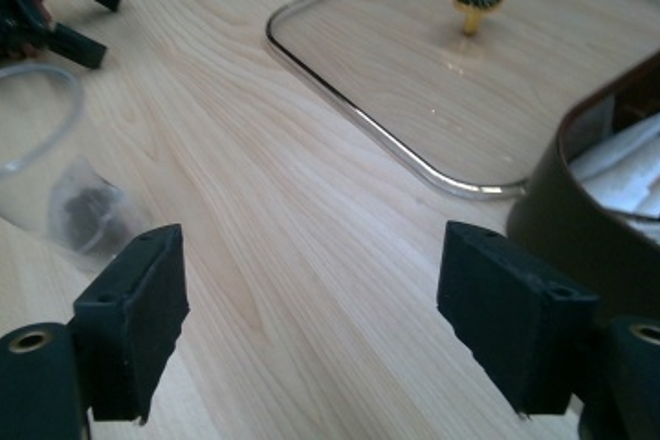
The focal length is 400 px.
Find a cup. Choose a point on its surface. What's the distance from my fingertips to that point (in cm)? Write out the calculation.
Where the fingertips would meet: at (311, 250), depth ~ 11.2 cm
Cup: at (0, 140), depth ~ 19.4 cm
Ahead = object depth - fingertip depth = 19.4 - 11.2 = 8.2 cm
Right of the fingertips ~ -14.5 cm
Down from the fingertips ~ -4.8 cm
Distance = sqrt(ahead**2 + right**2 + down**2) = sqrt(8.2**2 + (-14.5)**2 + (-4.8)**2) = 17.3 cm
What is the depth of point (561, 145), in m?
0.155
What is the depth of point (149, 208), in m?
0.246
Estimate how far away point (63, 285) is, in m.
0.223
